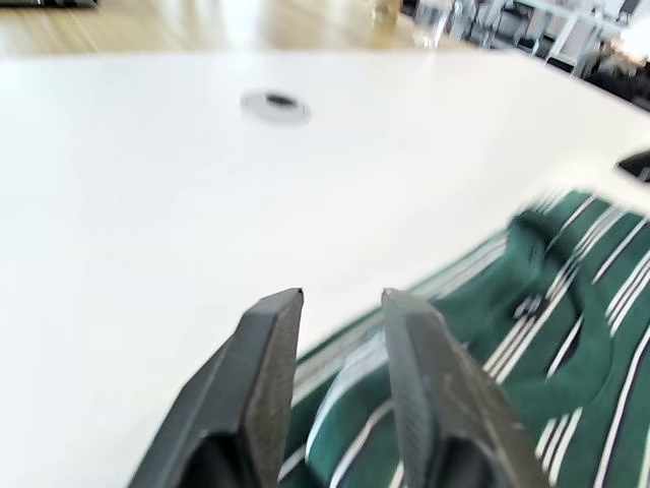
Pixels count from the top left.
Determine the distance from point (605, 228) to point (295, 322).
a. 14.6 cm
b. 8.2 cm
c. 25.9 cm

c. 25.9 cm

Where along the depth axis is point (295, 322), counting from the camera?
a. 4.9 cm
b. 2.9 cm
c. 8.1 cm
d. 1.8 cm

c. 8.1 cm

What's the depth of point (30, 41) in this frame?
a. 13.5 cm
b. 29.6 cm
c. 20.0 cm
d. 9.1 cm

b. 29.6 cm

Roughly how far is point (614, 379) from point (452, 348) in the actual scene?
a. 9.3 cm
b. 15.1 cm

b. 15.1 cm

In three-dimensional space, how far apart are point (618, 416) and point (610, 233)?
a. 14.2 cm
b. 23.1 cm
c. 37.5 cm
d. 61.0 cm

a. 14.2 cm

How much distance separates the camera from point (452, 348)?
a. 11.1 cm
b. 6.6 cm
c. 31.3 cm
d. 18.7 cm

b. 6.6 cm

